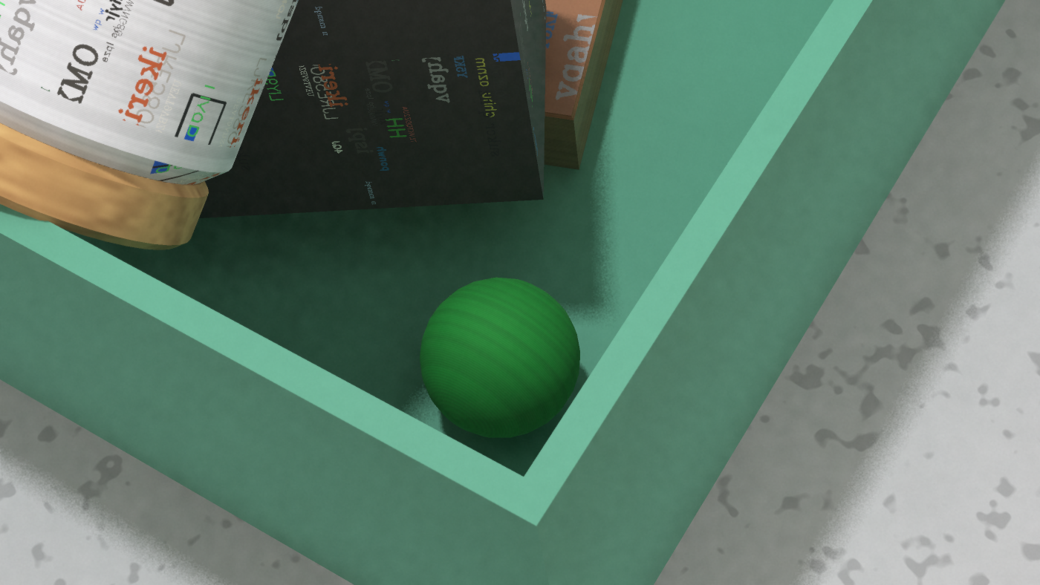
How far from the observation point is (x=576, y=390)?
0.473 m

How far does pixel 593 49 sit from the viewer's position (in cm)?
49.5

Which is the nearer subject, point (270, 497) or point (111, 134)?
point (111, 134)

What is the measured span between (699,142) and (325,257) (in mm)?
107

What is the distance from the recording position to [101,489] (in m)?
0.475

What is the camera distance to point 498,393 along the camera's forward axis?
439 mm

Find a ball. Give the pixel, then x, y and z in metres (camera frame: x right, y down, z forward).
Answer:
(500, 358), at (-0.005, 0.016, 0.438)

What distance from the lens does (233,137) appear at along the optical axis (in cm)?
38.9

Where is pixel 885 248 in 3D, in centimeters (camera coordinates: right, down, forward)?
(9.7, -1.2, 48.9)

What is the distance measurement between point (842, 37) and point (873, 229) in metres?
0.124

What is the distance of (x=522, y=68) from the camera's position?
42.4 cm

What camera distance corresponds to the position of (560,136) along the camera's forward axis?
492 mm

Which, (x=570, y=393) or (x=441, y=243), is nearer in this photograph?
(x=570, y=393)

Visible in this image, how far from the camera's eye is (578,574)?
0.376m

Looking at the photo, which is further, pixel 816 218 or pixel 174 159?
pixel 816 218

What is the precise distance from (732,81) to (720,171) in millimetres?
30

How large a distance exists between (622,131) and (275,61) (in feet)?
0.401

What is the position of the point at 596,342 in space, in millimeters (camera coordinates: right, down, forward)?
(20, 13, 480)
